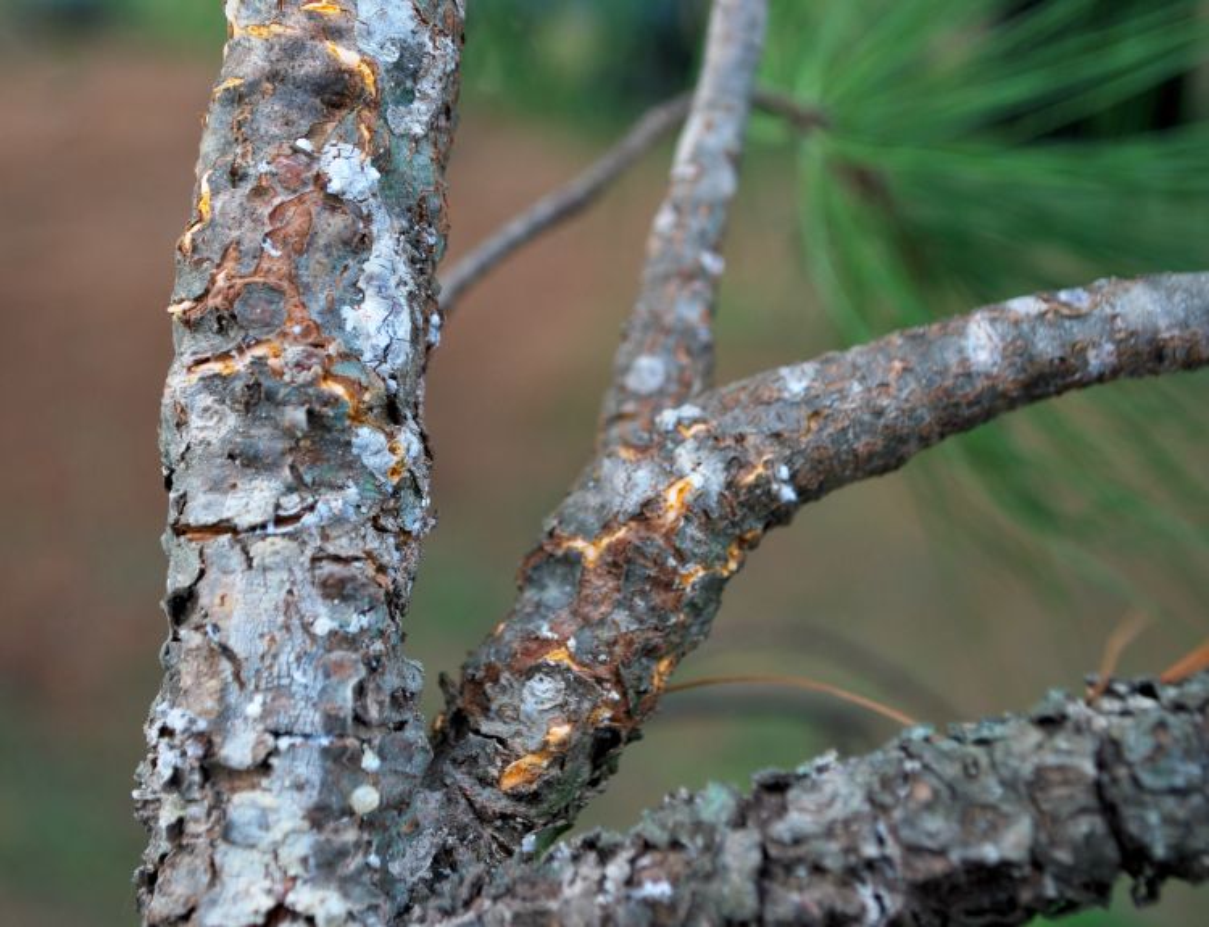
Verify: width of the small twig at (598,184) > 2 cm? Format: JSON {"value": false}
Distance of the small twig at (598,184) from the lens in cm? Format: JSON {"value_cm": 53.1}
